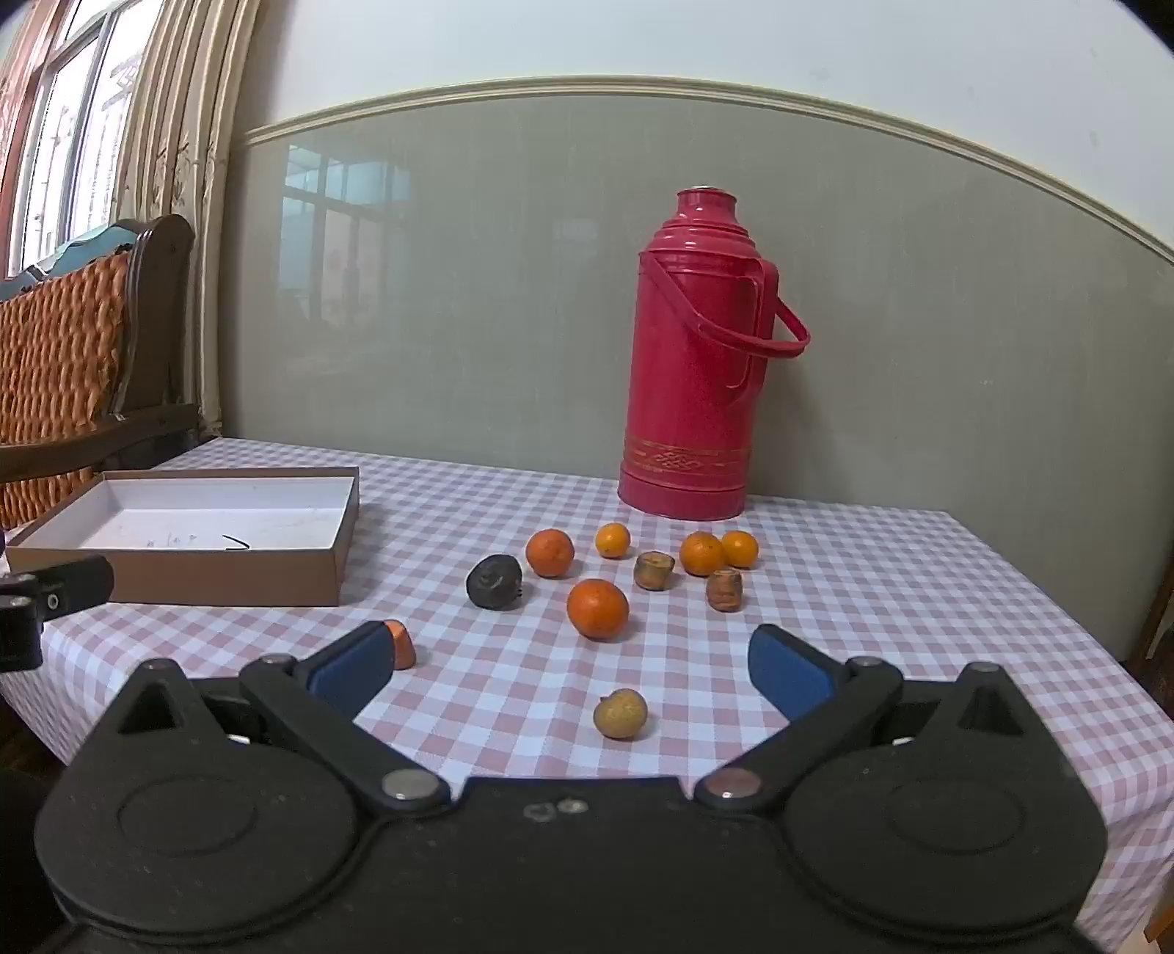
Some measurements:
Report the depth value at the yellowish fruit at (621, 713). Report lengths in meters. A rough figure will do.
0.26 meters
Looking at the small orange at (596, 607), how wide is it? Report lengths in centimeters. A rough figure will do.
4 centimeters
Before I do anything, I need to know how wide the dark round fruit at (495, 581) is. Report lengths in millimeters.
40 millimeters
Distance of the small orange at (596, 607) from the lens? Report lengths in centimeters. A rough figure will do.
35 centimeters
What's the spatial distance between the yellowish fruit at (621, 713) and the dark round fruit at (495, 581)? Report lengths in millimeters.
154 millimeters
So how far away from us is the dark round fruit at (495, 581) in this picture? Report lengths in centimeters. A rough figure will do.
38 centimeters
